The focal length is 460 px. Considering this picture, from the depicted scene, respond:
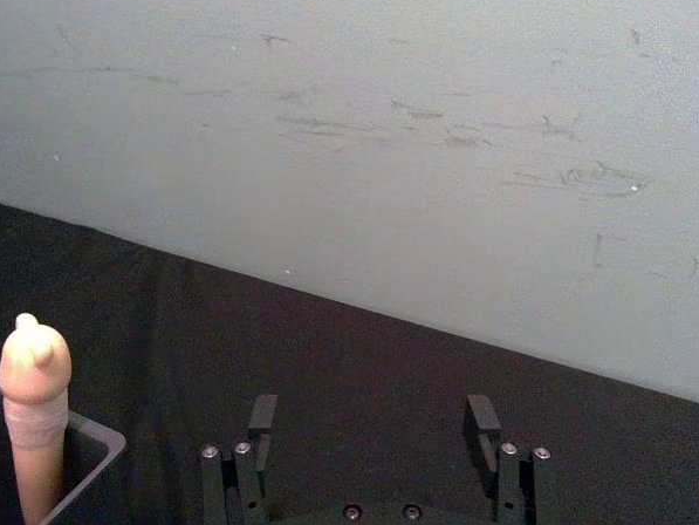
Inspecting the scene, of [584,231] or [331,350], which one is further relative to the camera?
[331,350]

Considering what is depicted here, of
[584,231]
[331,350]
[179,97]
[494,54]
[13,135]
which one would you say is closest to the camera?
[494,54]

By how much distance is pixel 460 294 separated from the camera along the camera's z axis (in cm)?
39.4

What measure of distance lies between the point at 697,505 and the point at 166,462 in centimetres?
33.2

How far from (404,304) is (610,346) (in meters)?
0.17

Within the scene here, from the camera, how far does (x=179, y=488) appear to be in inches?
10.84

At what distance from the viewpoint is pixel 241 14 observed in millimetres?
356

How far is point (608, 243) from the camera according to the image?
13.03 inches

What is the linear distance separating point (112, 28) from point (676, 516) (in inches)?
22.01

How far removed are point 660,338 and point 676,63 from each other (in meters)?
0.20

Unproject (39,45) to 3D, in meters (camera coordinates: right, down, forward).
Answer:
(-0.300, -0.210, 0.443)

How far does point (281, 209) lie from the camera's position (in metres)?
0.42

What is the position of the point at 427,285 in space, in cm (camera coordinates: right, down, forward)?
(6.8, 2.0, 40.1)

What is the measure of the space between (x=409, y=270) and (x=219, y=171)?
19.8 cm

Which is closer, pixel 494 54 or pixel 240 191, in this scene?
pixel 494 54

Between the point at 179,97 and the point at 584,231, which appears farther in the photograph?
the point at 179,97

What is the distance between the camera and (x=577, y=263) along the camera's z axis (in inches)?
13.60

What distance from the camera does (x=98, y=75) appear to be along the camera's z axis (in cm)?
43.3

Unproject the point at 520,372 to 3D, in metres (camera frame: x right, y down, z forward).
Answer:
(0.136, 0.087, 0.366)

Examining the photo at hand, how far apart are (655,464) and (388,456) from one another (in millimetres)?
179

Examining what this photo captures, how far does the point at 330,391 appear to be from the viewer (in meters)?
0.34

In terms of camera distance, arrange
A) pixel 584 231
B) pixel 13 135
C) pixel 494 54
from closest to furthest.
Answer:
1. pixel 494 54
2. pixel 584 231
3. pixel 13 135

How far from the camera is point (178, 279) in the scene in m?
0.44
